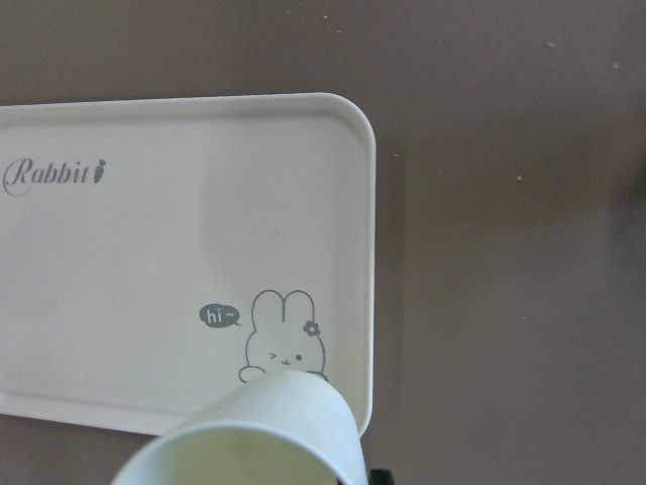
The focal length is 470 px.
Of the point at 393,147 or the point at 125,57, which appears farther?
the point at 125,57

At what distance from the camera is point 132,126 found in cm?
32.1

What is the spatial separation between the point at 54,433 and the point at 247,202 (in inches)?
9.00

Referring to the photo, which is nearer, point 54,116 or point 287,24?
point 287,24

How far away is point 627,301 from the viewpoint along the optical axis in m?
0.26

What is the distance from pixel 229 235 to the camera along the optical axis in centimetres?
30.8

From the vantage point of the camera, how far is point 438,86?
0.28 meters

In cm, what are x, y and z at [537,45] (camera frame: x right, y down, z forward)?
(12.2, -11.2, 26.6)

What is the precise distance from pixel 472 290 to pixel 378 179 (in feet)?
0.29

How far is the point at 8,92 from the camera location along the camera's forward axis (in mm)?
343

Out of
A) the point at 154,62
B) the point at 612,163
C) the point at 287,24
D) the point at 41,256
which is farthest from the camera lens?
the point at 41,256

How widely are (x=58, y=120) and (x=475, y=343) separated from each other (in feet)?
1.05

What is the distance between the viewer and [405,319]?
11.29 inches

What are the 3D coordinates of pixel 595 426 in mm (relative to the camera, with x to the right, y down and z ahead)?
(155, 106, 266)

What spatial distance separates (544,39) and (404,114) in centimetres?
8.8

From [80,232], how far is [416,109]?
24.6 centimetres

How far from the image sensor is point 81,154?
330 millimetres

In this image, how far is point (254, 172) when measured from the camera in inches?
11.93

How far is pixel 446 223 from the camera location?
280 millimetres

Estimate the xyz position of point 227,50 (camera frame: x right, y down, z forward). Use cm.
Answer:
(-6.3, -12.5, 30.6)

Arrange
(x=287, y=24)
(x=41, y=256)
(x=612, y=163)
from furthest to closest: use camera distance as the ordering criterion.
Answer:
(x=41, y=256) → (x=287, y=24) → (x=612, y=163)

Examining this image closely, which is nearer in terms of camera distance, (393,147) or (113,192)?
(393,147)

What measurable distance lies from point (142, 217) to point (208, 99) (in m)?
0.09
